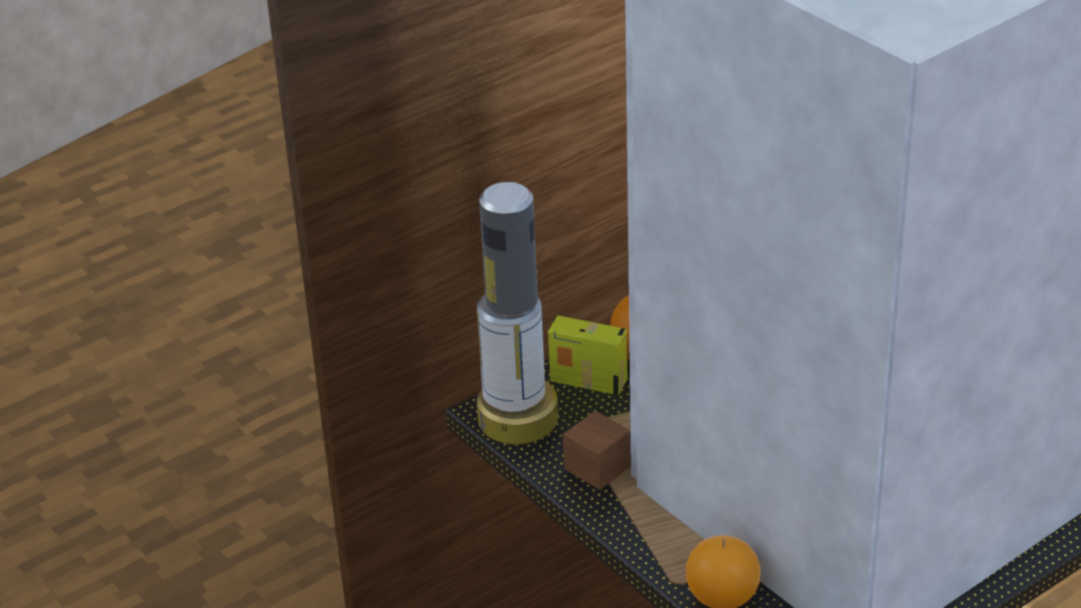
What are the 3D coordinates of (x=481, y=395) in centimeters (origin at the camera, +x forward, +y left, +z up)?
(218.2, 6.2, -9.7)

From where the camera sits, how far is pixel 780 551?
1939 millimetres

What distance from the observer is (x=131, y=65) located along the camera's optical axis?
174.60 inches

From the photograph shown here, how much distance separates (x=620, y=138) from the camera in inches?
100.99

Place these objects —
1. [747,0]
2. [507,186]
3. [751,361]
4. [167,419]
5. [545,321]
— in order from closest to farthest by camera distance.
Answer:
[747,0] < [751,361] < [507,186] < [545,321] < [167,419]

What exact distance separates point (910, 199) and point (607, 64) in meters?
0.934

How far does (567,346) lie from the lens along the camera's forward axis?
221.4 centimetres

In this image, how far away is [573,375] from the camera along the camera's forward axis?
223.5 cm

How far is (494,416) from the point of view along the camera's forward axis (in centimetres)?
215.5

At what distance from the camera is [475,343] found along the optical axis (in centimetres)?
257.6

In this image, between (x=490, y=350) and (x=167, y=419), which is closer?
(x=490, y=350)

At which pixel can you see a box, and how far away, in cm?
(588, 355), 221.0 cm

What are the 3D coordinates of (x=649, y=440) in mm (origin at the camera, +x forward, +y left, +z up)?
(2048, -109, -136)

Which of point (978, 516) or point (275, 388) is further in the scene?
point (275, 388)

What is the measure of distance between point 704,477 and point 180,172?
2499 mm

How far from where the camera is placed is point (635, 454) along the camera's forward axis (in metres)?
2.092

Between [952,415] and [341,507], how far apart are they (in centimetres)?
99.2

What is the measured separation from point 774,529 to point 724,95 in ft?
1.463
